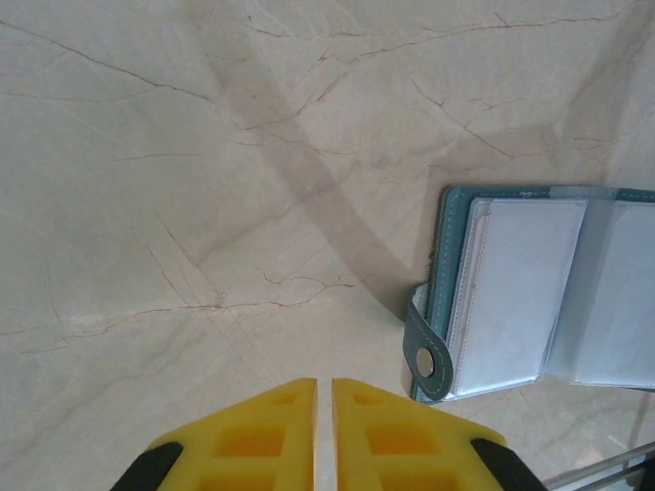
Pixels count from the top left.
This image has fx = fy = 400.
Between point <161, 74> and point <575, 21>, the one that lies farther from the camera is point <575, 21>.
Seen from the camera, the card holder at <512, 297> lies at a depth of 18.0 cm.
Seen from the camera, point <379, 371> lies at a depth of 17.7 cm.
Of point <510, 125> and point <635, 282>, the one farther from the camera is point <635, 282>.
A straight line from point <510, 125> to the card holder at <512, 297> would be 7.5 cm long.
